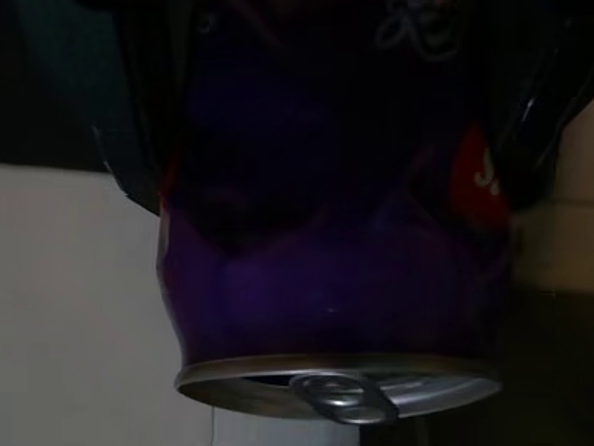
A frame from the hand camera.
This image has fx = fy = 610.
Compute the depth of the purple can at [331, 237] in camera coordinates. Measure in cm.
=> 7.2cm
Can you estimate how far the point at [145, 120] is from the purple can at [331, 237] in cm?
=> 2.7cm
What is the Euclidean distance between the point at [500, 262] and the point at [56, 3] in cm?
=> 6.3cm
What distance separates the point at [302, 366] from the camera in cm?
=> 7.1cm
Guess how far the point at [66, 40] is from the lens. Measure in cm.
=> 6.5cm
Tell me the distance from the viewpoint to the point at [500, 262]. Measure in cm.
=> 8.5cm
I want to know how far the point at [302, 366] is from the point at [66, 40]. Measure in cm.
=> 4.5cm
